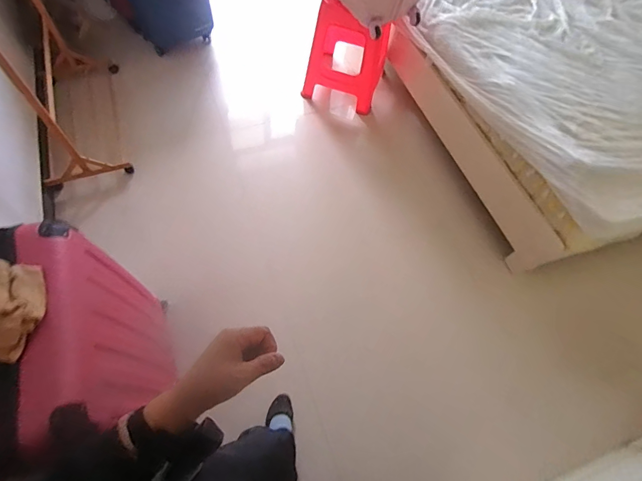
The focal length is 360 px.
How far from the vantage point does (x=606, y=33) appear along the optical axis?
1630mm

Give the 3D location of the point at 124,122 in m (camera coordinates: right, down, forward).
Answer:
(-1.012, -0.606, 1.835)

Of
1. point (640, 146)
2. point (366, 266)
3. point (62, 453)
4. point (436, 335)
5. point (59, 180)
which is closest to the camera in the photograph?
point (62, 453)

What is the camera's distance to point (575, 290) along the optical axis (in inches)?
93.02

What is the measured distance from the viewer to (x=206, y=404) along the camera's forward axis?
393 millimetres

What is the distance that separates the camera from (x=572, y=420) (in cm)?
155.2

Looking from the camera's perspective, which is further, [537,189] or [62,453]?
[537,189]

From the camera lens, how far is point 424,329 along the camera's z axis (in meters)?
2.196

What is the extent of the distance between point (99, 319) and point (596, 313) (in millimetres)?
2522

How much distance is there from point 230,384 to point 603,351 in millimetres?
2165

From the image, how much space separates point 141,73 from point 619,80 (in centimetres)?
219.0

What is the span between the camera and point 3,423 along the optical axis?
0.581m

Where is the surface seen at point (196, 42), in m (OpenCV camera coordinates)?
(-0.676, -1.073, 1.949)

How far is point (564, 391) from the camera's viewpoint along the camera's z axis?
1730mm

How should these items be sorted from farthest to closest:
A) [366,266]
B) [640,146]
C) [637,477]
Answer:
[366,266]
[640,146]
[637,477]

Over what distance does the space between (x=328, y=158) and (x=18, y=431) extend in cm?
227.4

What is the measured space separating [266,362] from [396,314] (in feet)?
6.451

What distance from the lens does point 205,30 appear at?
6.400 feet

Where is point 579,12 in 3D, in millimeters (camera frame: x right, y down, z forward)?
(1146, -1017, 1672)

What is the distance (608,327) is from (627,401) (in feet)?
1.905

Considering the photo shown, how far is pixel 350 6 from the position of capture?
4.950ft

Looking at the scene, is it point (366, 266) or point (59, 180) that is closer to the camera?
point (59, 180)

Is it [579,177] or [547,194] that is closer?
[579,177]
